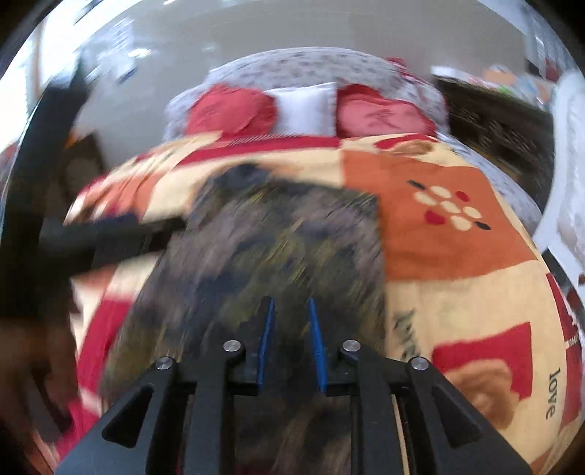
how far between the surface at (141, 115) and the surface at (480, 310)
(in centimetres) 181 cm
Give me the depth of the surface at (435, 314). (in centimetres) 20 cm
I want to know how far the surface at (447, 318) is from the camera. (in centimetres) 19 cm
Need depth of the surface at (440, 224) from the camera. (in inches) 10 in
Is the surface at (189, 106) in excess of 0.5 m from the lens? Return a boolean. true
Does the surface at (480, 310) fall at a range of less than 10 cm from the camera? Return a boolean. false
